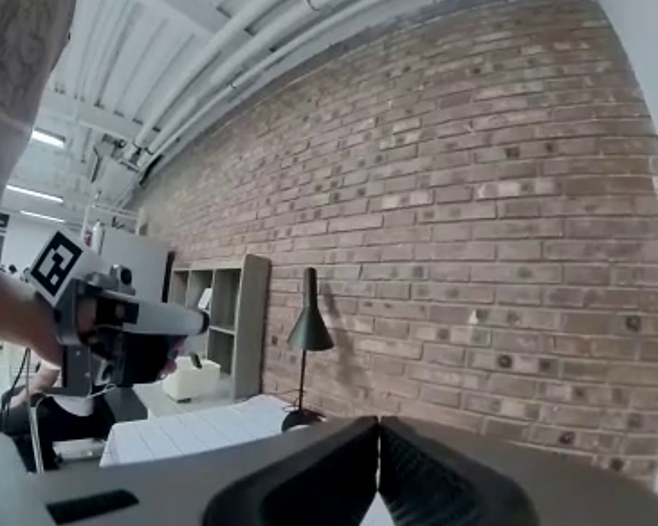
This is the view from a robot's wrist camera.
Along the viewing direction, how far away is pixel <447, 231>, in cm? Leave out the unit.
74
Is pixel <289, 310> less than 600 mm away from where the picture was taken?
no
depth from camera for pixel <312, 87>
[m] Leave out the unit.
1.35
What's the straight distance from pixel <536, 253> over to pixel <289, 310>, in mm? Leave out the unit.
901
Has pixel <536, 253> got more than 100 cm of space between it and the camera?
no
